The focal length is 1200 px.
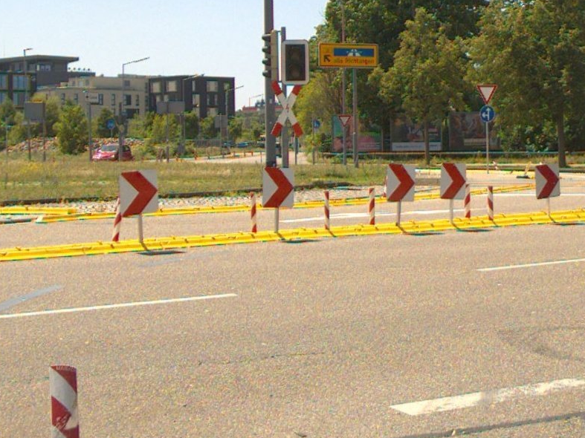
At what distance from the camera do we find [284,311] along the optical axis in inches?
394

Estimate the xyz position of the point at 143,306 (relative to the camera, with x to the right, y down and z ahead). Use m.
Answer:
(-1.25, 0.70, 10.38)

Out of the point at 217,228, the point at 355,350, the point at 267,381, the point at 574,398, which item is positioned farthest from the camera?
the point at 217,228

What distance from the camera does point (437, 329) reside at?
9.10 meters

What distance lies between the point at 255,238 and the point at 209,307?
5.39 meters

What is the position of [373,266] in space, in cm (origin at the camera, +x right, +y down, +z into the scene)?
(88, 49, 1299)

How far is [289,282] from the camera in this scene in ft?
38.6

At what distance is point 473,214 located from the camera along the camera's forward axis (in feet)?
66.2

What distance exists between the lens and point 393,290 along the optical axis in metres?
11.1

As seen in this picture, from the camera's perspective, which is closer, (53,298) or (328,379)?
(328,379)

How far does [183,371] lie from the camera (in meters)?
7.77

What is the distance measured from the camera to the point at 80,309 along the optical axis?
10219 millimetres

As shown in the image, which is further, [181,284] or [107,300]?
[181,284]

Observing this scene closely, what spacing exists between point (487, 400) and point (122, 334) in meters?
3.25

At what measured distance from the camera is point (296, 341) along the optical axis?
8793 millimetres

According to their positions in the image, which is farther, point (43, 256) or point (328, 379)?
point (43, 256)

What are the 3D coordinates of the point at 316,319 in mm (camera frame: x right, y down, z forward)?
(193, 764, 9695)

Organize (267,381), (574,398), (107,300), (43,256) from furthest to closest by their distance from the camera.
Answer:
1. (43,256)
2. (107,300)
3. (267,381)
4. (574,398)

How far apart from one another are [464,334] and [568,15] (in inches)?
2222

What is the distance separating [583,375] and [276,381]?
6.22ft

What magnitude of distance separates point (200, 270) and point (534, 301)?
3.91 m

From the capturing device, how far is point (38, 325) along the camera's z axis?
9566 millimetres

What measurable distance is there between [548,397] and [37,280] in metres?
6.45
